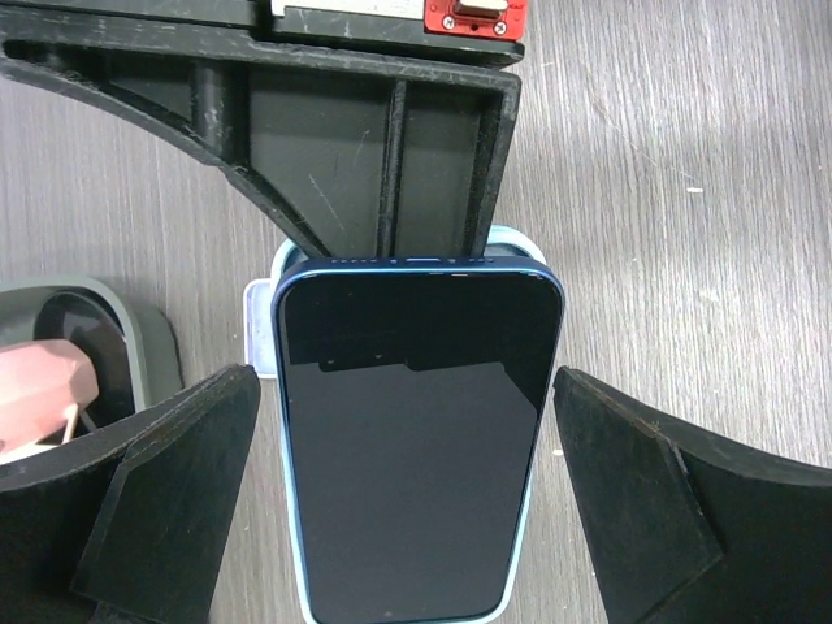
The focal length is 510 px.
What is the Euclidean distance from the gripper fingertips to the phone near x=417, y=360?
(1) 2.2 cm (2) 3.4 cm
(1)

